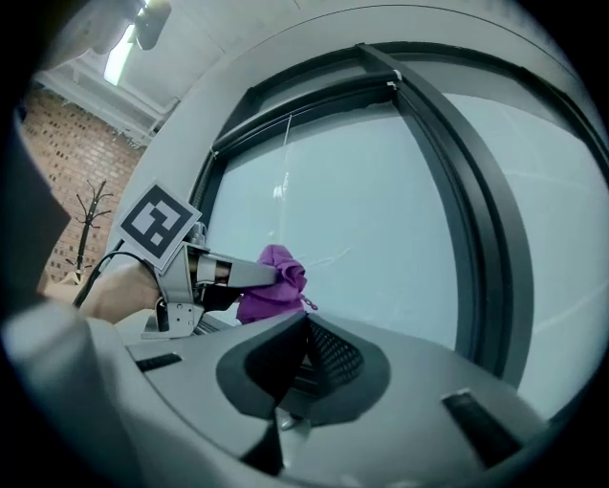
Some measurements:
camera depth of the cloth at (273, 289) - 17.9 cm
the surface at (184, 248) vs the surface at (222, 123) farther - the surface at (222, 123)
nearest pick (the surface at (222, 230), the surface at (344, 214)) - the surface at (344, 214)
